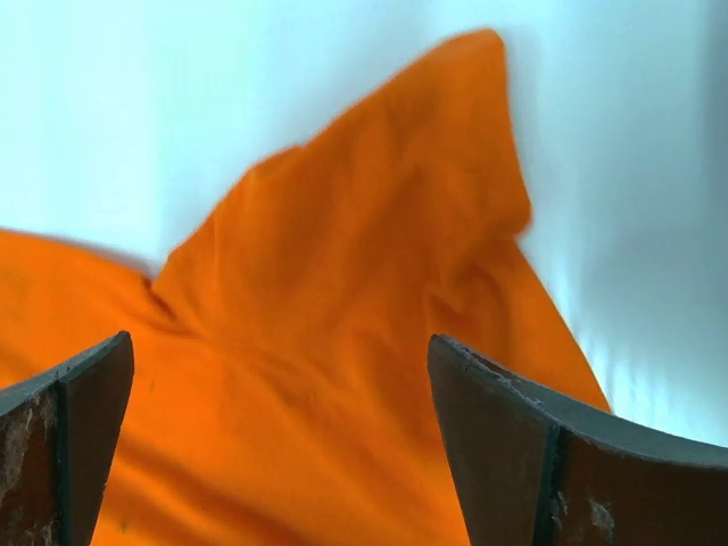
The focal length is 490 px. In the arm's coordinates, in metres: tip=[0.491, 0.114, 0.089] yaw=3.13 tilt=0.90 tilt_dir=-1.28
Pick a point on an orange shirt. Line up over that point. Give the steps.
Orange shirt: pixel (350, 256)
Spot straight below the gripper: (336, 321)
Gap right in the image ≈ 0.006 m
Gap up in the image ≈ 0.027 m
Image right, in the arm's axes = (cos(yaw), sin(yaw)) = (cos(3.13), sin(3.13)) = (-1.000, 0.012)
Image up, in the arm's axes = (-sin(yaw), cos(yaw)) = (-0.012, -1.000)
Move = gap right × image right + gap up × image up = 0.006 × (-1.000, 0.012) + 0.027 × (-0.012, -1.000) = (-0.006, -0.027) m
Goal = tip + move = (0.491, 0.114) + (-0.006, -0.027) = (0.485, 0.087) m
Length of the move = √((-0.006)² + (-0.027)²) = 0.028 m
Lined up before moving (within 0.02 m)? 0.028 ≥ 0.02, so no
